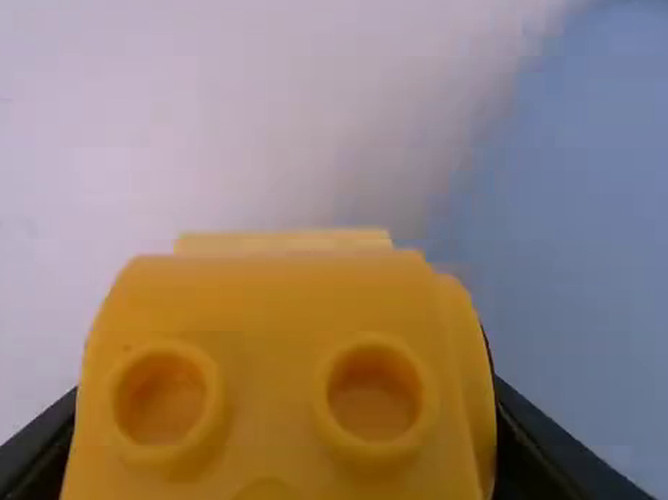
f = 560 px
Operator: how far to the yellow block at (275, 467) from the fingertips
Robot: ~4.1 cm
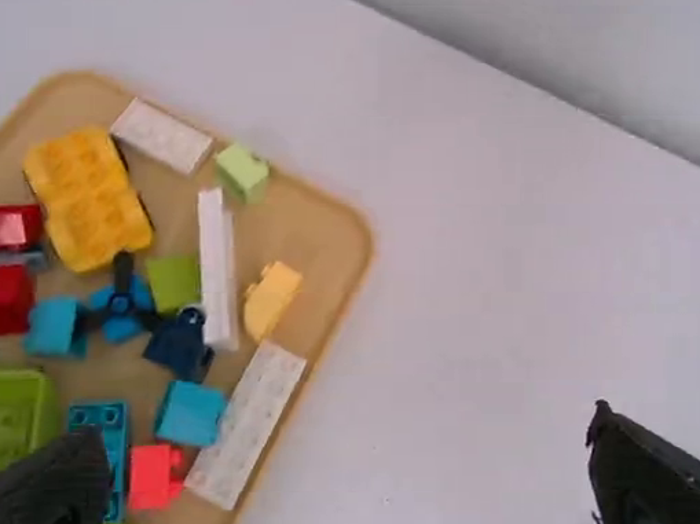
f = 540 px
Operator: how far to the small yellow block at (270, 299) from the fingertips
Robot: ~23.8 cm
